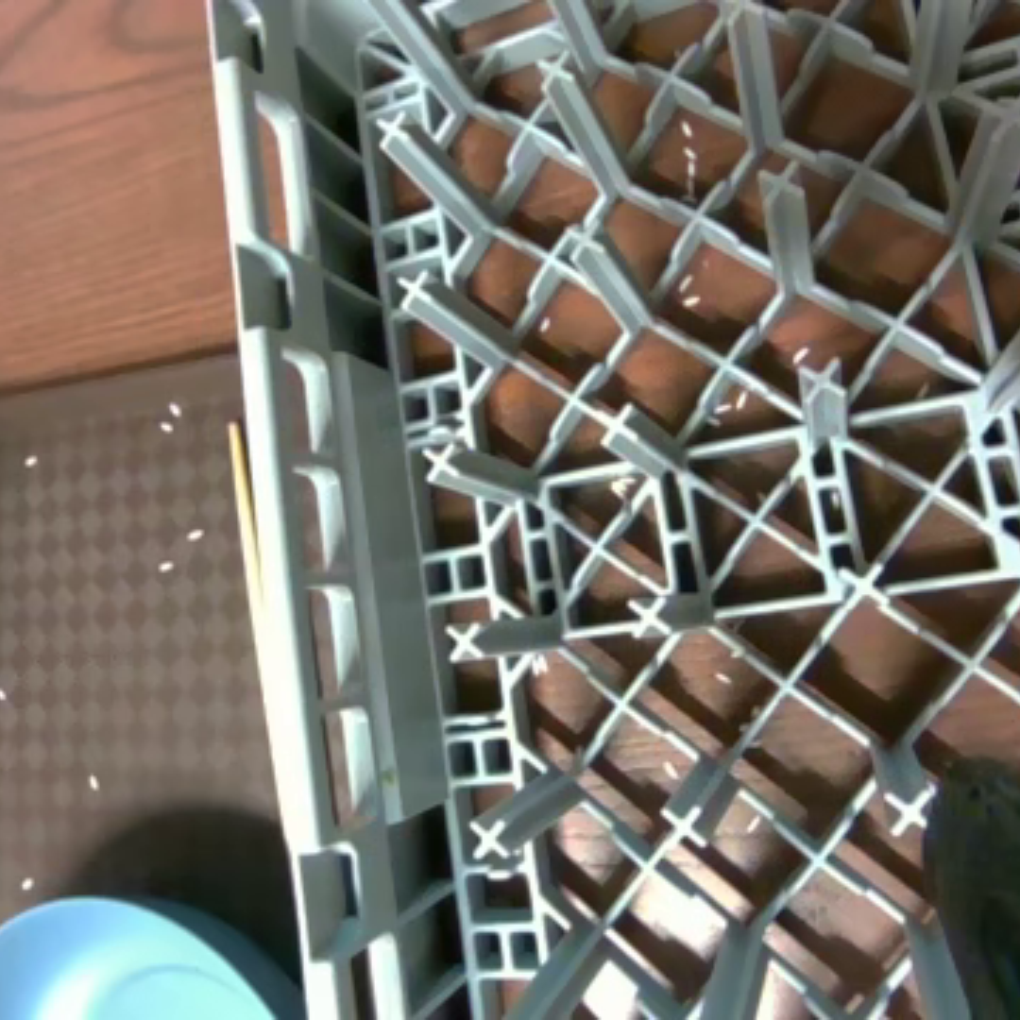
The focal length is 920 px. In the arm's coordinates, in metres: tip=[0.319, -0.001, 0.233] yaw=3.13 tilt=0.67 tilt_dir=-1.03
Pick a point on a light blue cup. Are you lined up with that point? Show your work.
Light blue cup: pixel (92, 959)
Going straight down, the gripper lands at: (727, 692)
Gap right in the picture: about -0.260 m
Gap up in the picture: about -0.120 m
Picture right, in the arm's axes = (cos(yaw), sin(yaw)) = (cos(3.13), sin(3.13)) = (-1.000, 0.012)
Picture up, in the arm's axes = (-sin(yaw), cos(yaw)) = (-0.012, -1.000)
Move = gap right * picture right + gap up * picture up = -0.260 * (-1.000, 0.012) + (-0.120) * (-0.012, -1.000) = (0.261, 0.117) m
Target = tip + move = (0.319, -0.001) + (0.261, 0.117) = (0.580, 0.116) m
Distance to move = sqrt(0.261^2 + 0.117^2) = 0.286 m
Lined up (within 0.02 m)? 0.286 >= 0.02, so no
